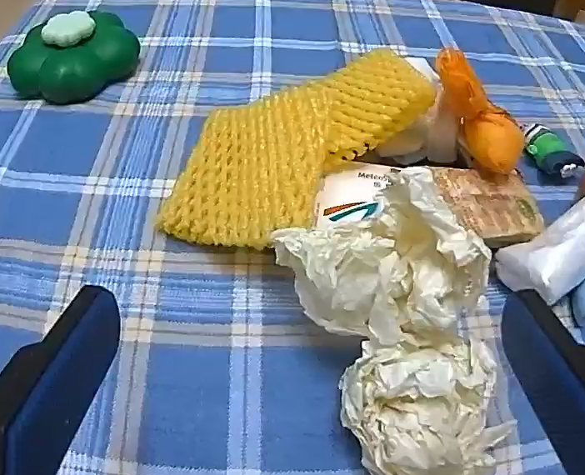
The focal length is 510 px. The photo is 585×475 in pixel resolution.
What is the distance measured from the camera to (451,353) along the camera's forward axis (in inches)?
6.96

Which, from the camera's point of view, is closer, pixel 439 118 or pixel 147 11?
pixel 439 118

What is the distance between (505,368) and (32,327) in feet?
0.696

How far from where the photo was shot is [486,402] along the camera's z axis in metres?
0.168

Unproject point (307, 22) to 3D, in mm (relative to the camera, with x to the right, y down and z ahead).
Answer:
(12, -171, 385)

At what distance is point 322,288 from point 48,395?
115mm

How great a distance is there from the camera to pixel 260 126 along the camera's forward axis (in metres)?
0.241

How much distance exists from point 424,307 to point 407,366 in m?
0.020

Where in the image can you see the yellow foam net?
(296, 149)

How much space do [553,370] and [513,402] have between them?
0.448ft

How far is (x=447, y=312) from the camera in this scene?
0.161 metres

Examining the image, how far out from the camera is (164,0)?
40.2 cm

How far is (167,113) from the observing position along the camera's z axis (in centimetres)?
30.6

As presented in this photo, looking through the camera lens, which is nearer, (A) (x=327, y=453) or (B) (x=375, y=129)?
(A) (x=327, y=453)

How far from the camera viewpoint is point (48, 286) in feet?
0.739

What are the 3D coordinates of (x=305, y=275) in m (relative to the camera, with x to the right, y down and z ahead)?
(0.005, 0.014, 0.188)

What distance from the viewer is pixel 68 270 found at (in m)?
0.232

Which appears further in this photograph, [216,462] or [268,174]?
[268,174]
